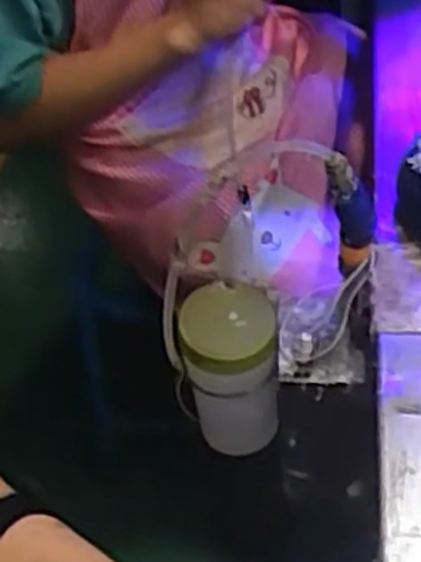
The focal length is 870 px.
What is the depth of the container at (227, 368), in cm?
70.5
